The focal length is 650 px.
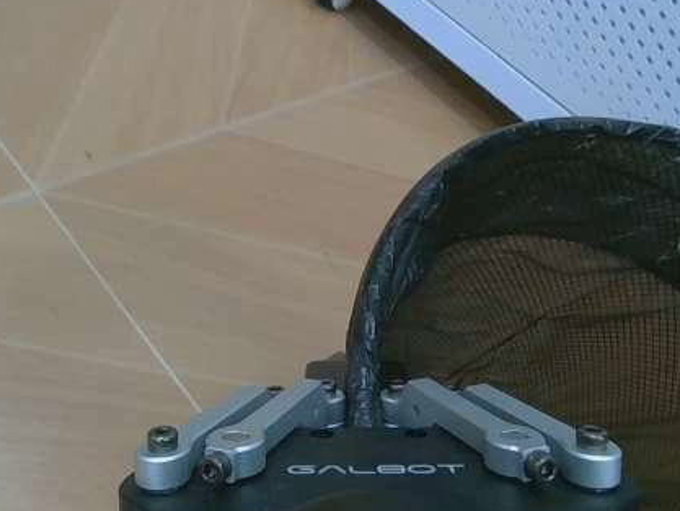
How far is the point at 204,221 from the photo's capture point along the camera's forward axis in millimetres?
568

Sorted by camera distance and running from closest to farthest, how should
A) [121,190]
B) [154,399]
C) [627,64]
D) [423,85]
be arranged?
[154,399], [121,190], [627,64], [423,85]

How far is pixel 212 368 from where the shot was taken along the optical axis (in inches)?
19.04

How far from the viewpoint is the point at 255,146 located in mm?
652

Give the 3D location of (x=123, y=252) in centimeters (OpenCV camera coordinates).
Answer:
(-17.8, -0.3, 52.0)

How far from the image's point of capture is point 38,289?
472 mm

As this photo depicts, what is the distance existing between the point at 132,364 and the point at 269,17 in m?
0.528

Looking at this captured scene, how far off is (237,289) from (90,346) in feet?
0.416

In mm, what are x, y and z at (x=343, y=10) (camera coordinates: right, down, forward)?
(4, -345, 886)

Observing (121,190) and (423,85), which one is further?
(423,85)

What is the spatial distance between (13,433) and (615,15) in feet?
2.087

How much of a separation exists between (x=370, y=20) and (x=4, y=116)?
1.712 ft

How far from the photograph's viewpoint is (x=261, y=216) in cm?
59.6

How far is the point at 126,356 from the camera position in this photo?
1.525ft

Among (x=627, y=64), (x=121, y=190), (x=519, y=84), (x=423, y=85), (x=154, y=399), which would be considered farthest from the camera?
(x=423, y=85)

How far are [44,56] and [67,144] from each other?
130 mm

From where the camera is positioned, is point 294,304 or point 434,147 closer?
point 294,304

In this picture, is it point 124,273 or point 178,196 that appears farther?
point 178,196

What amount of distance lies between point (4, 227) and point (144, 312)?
0.131 m

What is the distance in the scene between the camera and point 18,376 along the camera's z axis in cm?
42.8

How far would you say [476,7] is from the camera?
2.380 feet

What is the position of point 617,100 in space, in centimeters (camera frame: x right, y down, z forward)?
(28.7, -16.1, 66.3)

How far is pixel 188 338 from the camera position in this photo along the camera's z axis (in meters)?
0.492
